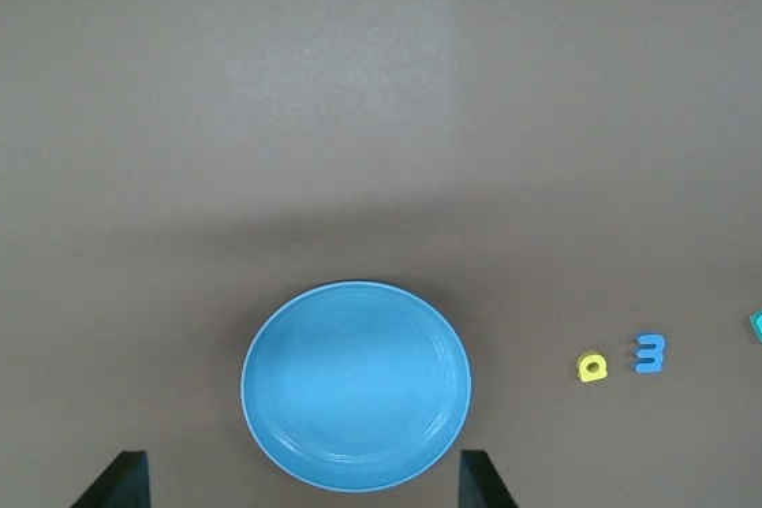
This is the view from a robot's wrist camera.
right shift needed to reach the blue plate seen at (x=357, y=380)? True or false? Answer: true
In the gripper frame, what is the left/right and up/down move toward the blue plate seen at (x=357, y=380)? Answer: right: 2.6 cm / down: 7.0 cm
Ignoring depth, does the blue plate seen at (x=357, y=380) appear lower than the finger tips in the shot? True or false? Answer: false
